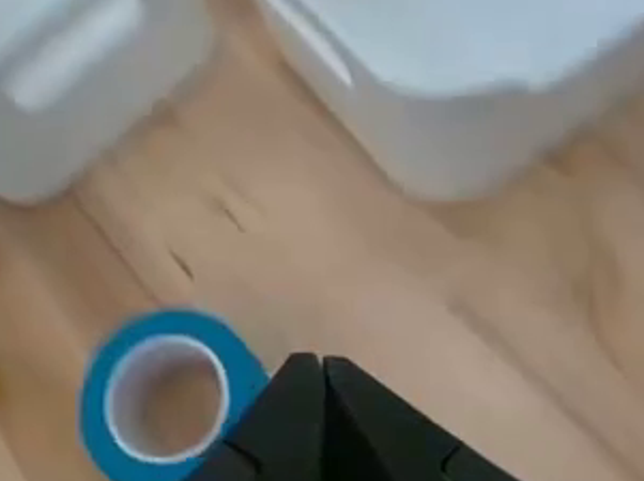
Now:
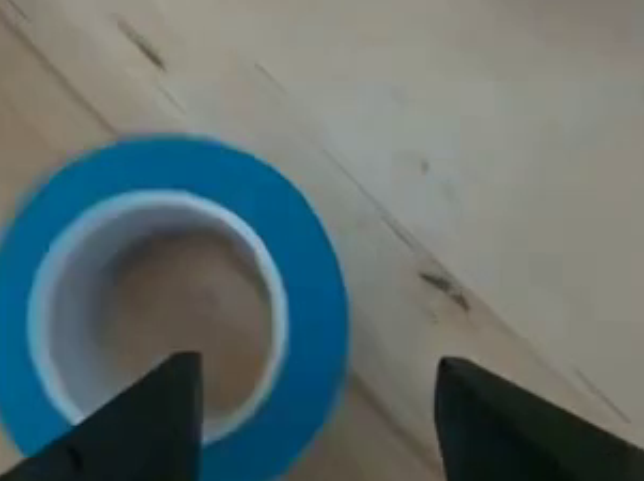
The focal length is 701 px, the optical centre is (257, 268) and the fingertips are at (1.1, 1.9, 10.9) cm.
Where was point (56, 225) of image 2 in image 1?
[124, 351]
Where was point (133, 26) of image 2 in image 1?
[179, 256]
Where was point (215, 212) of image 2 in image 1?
[201, 348]
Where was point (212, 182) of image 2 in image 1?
[198, 332]
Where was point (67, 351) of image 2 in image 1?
[124, 423]
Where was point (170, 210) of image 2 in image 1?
[181, 346]
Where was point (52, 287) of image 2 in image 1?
[118, 384]
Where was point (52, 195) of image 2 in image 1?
[124, 336]
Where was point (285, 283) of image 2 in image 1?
[227, 382]
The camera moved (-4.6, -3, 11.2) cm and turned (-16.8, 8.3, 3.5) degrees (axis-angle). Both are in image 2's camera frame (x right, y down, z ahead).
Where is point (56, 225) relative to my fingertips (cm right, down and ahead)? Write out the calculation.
In image 1: (124, 351)
Lens distortion: small
With the camera's turn undone = (124, 351) rotated by (16.8, -8.3, -3.5) degrees = (12, 154)
Disparity in y = 154 - 225 = -71 px
Pixels from centre = 154 - 268 = -114 px
Depth = (focal length * move down - pixels from centre * move ahead) / disparity = (701 * (-3) - (-114) * 11.2) / (-71) = (-2103 - (-1276.8)) / (-71) = -826.2 / (-71) = 11.6 cm
Right of the camera = (x - centre x) * depth / focal length = (56 - 257) * 11.6 / 701 = -3.3 cm
Down from the camera = (y - centre y) * depth / focal length = (225 - 268) * 11.6 / 701 = -0.7 cm
From the fingertips = (right, down, depth) - fingertips = (-3.3, -0.7, 11.6) - (1.1, 1.9, 10.9) = (-4.4, -2.6, 0.7) cm
Would the fingertips close on that exact spot? no
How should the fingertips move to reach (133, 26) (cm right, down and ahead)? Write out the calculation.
In image 1: (179, 256)
Lens distortion: small
With the camera's turn undone = (179, 256) rotated by (16.8, -8.3, -3.5) degrees = (59, 48)
Disparity in x = 59 - 133 = -74 px
Pixels from centre = 59 - 257 = -198 px
Depth = (focal length * move right - pixels from centre * move ahead) / disparity = (701 * (-4.6) - (-198) * 11.2) / (-74) = (-3224.6 - (-2217.6)) / (-74) = -1007 / (-74) = 13.6 cm
Right of the camera = (x - centre x) * depth / focal length = (133 - 257) * 13.6 / 701 = -2.4 cm
Down from the camera = (y - centre y) * depth / focal length = (26 - 268) * 13.6 / 701 = -4.7 cm
From the fingertips = (right, down, depth) - fingertips = (-2.4, -4.7, 13.6) - (1.1, 1.9, 10.9) = (-3.5, -6.6, 2.7) cm
Would the fingertips close on that exact spot? no
